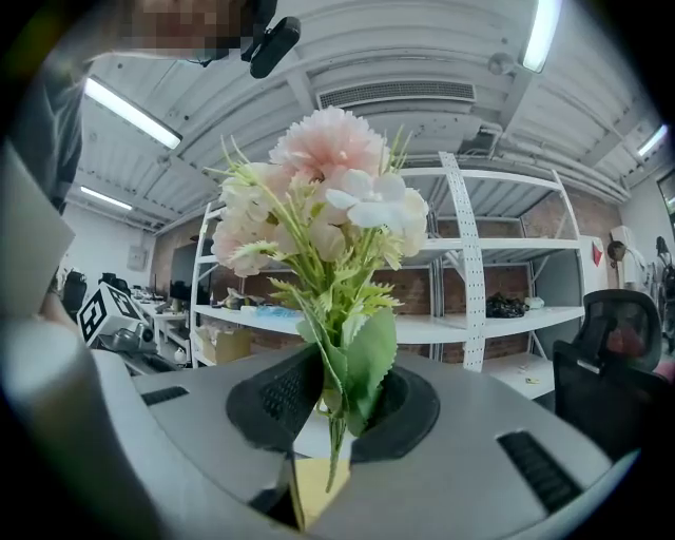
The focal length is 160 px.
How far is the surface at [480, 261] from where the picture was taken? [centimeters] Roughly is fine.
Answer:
60 centimeters
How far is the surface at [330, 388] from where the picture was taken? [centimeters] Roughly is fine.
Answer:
8 centimeters
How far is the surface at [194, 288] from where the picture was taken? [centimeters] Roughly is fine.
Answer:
112 centimeters
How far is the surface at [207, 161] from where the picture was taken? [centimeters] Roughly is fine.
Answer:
165 centimeters
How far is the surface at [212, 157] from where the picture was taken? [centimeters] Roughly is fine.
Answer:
160 centimeters
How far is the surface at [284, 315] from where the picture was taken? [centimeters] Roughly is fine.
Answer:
97 centimeters
